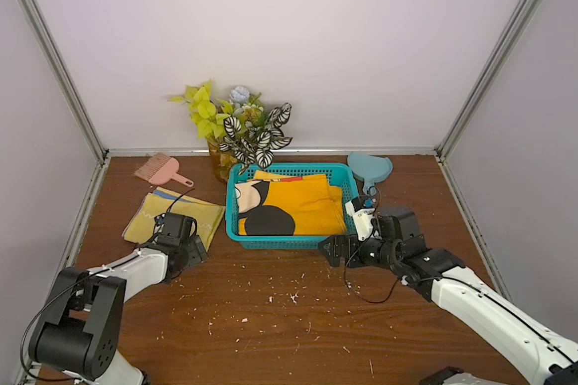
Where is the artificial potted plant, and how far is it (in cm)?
(244, 130), 92.8 cm
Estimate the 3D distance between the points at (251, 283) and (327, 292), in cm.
19.3
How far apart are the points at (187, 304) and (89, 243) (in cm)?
34.6
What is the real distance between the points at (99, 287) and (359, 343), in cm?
61.4
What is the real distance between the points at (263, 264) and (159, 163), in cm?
50.0
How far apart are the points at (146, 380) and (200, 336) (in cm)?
19.2
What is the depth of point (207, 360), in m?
0.82
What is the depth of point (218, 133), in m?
0.91
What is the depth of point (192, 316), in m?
0.88
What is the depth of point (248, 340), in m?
0.84
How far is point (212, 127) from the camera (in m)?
0.93
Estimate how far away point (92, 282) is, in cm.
51.2
